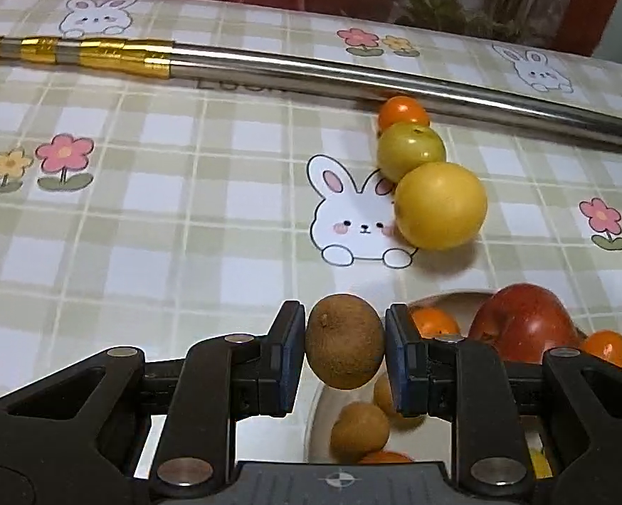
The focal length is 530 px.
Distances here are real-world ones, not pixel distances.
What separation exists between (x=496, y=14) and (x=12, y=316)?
0.77 meters

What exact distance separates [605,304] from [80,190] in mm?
367

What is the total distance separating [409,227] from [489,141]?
16.2cm

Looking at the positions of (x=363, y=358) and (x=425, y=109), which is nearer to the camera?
(x=363, y=358)

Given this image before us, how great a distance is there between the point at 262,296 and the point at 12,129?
0.23 m

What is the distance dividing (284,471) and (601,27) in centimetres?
93.6

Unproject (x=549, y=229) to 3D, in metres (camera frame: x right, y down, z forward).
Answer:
(0.178, -0.014, 0.371)

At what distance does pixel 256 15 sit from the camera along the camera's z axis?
492mm

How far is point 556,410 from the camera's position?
8.1cm

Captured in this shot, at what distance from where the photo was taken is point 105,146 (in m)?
0.35

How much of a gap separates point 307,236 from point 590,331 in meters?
0.20

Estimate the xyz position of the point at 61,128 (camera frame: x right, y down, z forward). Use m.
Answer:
(-0.183, -0.085, 0.349)

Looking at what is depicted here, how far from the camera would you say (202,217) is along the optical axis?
32.5cm

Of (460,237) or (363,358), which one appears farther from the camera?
(460,237)

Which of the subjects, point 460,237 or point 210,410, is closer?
point 210,410

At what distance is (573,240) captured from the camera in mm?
369

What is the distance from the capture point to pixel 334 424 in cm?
23.9

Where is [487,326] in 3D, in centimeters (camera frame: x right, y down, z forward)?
(9.0, 3.9, 26.1)

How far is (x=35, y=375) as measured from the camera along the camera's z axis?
0.800 ft

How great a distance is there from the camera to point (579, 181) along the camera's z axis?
413 millimetres

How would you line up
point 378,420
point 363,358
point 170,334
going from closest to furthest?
1. point 363,358
2. point 378,420
3. point 170,334

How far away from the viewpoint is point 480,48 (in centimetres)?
53.2

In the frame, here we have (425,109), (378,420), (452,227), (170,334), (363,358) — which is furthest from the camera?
(425,109)
